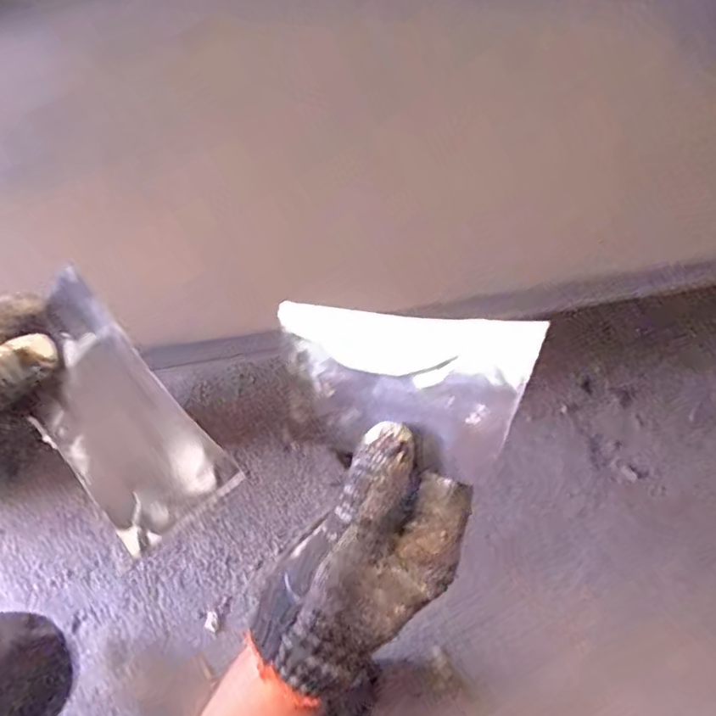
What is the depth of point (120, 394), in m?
0.276
